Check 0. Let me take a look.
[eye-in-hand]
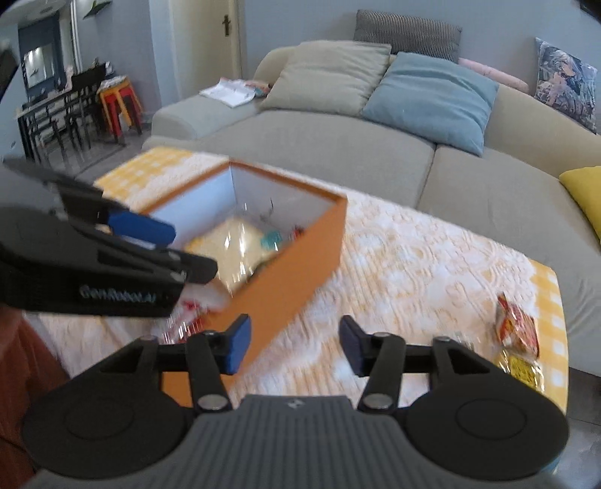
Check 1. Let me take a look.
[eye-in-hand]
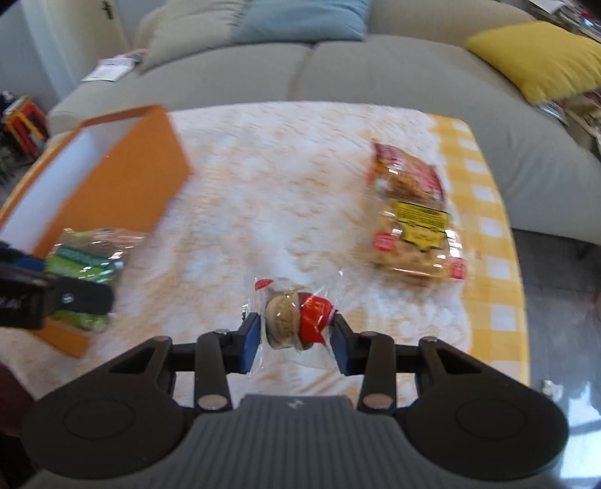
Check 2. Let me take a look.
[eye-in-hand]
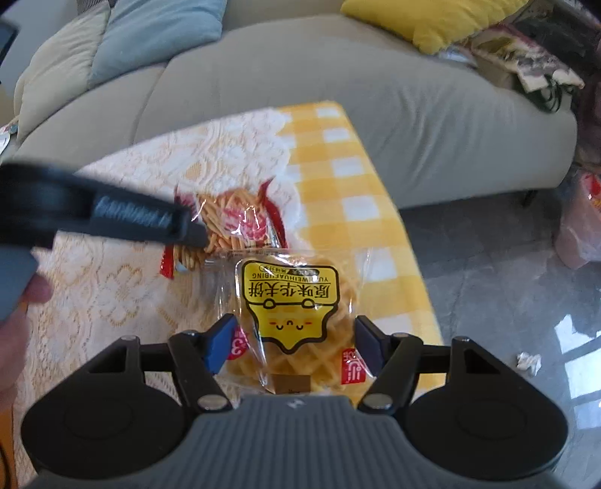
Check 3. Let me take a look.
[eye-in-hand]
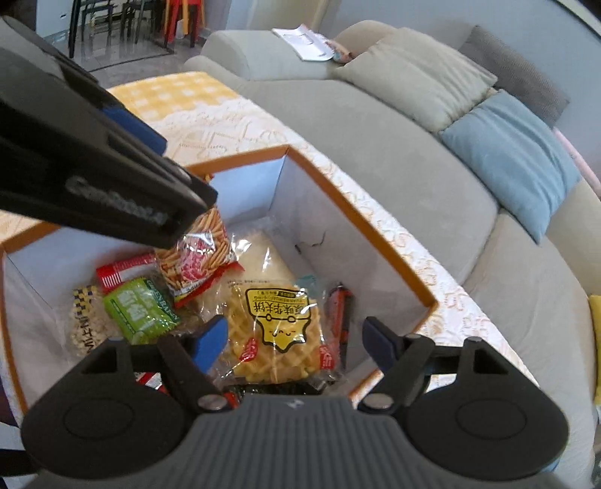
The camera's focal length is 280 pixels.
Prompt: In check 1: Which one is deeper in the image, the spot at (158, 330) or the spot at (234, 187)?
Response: spot at (234, 187)

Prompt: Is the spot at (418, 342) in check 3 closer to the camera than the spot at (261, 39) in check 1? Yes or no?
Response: yes

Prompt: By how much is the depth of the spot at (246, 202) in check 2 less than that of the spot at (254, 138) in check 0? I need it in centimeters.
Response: 59.9

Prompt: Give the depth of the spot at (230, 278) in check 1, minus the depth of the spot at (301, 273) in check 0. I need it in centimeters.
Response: -4.1

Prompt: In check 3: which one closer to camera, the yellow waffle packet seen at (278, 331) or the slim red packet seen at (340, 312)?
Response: yellow waffle packet

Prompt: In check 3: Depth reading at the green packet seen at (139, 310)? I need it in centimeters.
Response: 18.1

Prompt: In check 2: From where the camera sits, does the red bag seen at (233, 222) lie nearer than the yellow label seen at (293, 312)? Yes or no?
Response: no

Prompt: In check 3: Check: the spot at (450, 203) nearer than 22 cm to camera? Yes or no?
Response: no

